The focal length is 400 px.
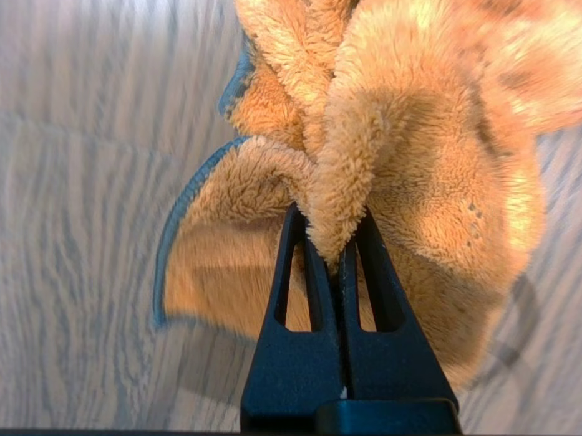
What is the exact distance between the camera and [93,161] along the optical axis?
0.177 m

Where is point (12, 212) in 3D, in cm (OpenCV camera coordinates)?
(-13.2, -0.2, 18.7)

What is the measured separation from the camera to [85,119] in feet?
0.565

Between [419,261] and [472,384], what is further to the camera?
[472,384]

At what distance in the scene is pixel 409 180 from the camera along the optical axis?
133 millimetres

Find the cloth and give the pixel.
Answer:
(392, 151)

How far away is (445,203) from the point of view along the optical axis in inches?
5.25

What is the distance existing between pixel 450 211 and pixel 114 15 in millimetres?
150

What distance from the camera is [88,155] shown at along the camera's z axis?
17.6cm

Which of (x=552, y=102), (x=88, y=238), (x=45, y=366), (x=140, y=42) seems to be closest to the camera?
(x=552, y=102)

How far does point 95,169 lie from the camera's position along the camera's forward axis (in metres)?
0.177

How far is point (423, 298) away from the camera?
5.66 inches

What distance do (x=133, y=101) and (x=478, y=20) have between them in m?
0.134

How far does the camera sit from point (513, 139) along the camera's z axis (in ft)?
0.446

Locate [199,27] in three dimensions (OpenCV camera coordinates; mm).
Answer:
(-37, -76, 158)

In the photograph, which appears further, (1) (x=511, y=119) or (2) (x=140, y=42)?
(2) (x=140, y=42)

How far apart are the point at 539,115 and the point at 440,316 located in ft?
0.256

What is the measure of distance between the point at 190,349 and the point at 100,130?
0.361 feet
